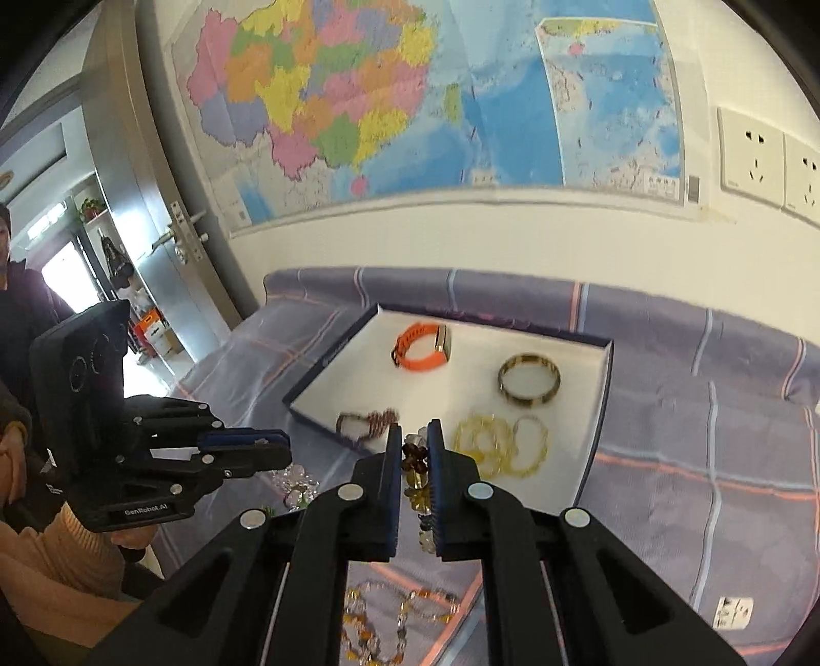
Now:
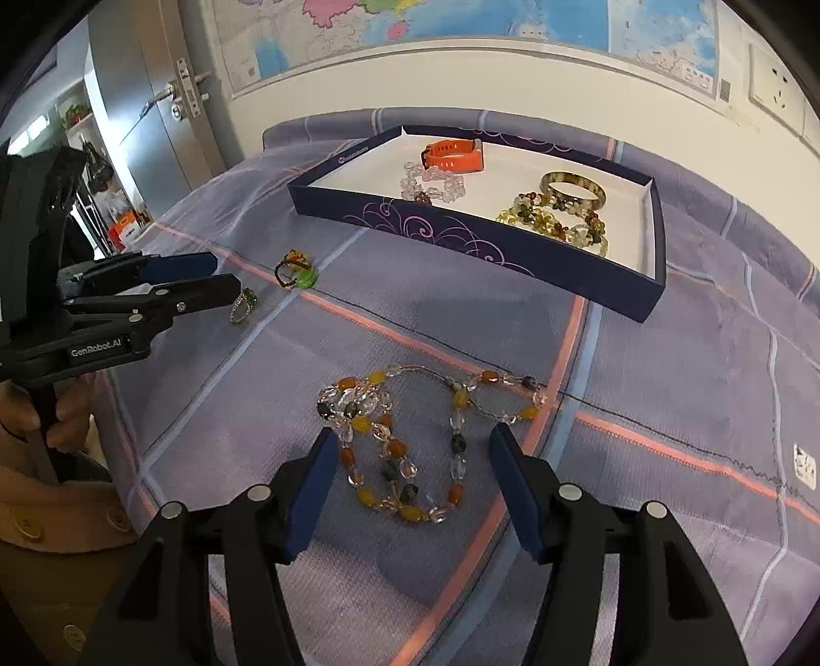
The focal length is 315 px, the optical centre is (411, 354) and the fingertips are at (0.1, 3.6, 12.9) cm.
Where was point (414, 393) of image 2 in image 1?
[379, 600]
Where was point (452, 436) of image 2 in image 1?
[398, 629]
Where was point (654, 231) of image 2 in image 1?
[596, 427]
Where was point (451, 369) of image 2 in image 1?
[402, 586]
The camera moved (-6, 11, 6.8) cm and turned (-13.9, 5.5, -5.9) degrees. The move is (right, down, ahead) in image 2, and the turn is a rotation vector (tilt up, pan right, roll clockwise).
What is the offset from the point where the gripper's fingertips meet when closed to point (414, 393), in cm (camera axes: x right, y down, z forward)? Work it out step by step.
In image 1: (379, 600)
Lens distortion: too large to triangulate
Depth by eye ≈ 14.0 cm
Right of the camera = (x - centre x) · depth / focal length = (414 - 411) · 14.0 / 315 = 0.1 cm
Down from the camera = (y - centre y) · depth / focal length = (393 - 354) · 14.0 / 315 = 1.7 cm
Offset = (right, down, depth) - fingertips = (0.1, 1.7, 14.0) - (0.1, 3.6, 12.9) = (0.0, -1.9, 1.1) cm
Between the fingers? no
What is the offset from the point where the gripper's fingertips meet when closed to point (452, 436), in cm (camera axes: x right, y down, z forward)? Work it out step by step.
In image 1: (398, 629)
Lens distortion: too large to triangulate
Depth by eye ≈ 12.6 cm
Right of the camera = (x - centre x) · depth / focal length = (452 - 411) · 12.6 / 315 = 1.6 cm
Down from the camera = (y - centre y) · depth / focal length = (436 - 354) · 12.6 / 315 = 3.3 cm
Offset = (right, down, depth) - fingertips = (1.6, 3.3, 12.6) - (0.1, 3.6, 12.9) = (1.5, -0.3, -0.3) cm
Between the fingers? yes
